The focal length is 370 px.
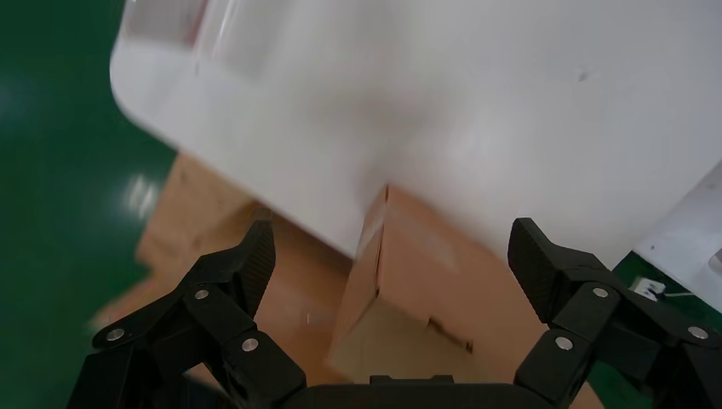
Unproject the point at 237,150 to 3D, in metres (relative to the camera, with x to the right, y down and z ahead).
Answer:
(-0.137, -0.064, 0.405)

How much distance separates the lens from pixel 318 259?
1.478 ft

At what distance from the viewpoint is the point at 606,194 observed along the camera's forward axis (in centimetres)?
39.0

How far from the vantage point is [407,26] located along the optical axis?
14.01 inches

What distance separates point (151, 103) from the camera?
1.278ft

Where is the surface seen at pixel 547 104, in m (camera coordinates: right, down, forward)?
(0.185, -0.104, 0.366)

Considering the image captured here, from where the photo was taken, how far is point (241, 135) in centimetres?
39.9

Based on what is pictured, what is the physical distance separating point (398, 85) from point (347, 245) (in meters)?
0.189

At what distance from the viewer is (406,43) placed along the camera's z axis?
1.183 feet

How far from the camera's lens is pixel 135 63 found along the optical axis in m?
0.375

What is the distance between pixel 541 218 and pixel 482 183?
0.077 m

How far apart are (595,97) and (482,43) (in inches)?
4.88

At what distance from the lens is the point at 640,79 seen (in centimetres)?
35.1

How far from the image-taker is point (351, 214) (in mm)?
428

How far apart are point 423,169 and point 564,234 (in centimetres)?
17.3

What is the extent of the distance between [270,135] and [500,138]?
0.792ft

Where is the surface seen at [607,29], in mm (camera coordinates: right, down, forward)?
(228, -167, 341)

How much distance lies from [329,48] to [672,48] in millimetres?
321
